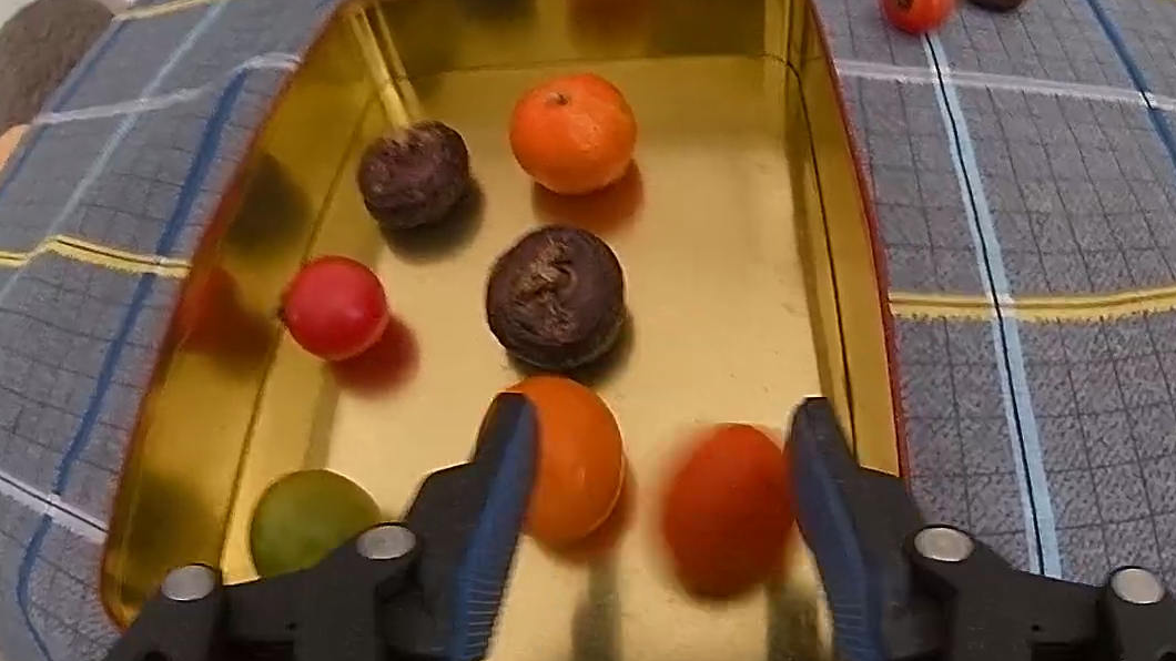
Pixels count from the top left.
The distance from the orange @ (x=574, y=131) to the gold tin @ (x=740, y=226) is 6.1 cm.
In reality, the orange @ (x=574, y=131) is 3.9 cm wide.
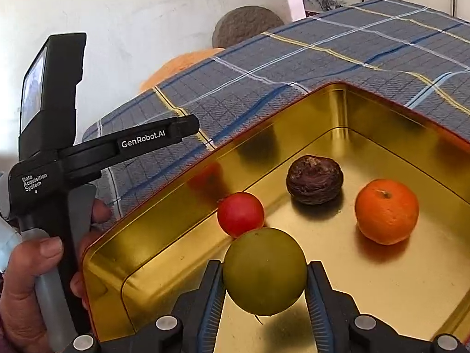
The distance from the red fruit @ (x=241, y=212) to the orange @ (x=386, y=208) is 8.9 cm.
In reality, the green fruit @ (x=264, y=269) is 3.0 cm wide.
